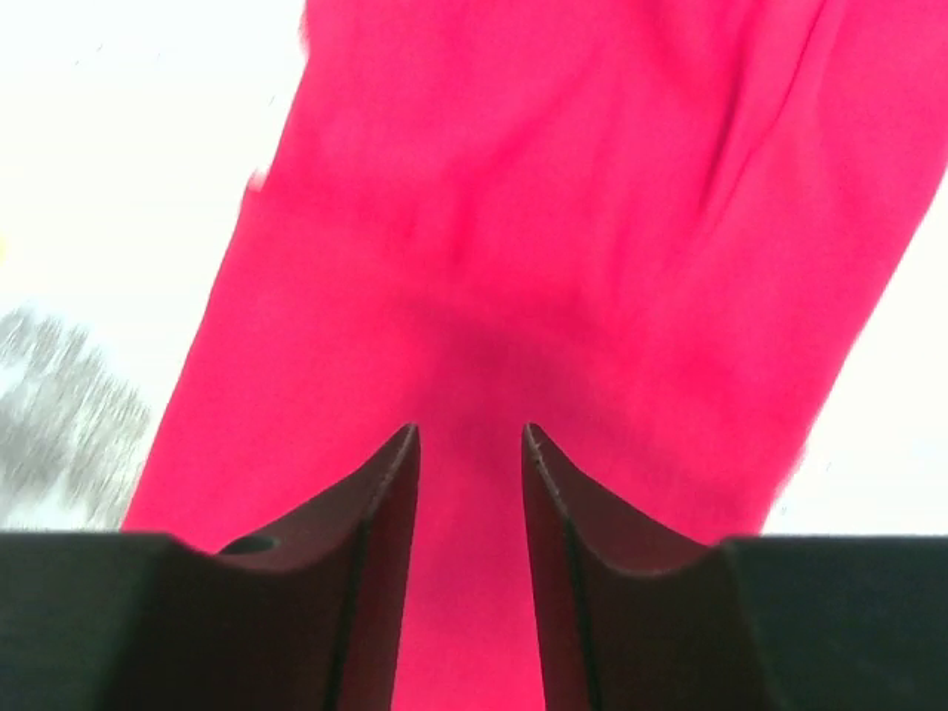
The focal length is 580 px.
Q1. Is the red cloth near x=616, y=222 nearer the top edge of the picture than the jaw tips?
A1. yep

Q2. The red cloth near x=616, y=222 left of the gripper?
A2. nope

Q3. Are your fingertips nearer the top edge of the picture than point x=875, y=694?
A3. yep

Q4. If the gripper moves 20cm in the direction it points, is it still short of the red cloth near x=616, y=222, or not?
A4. nope

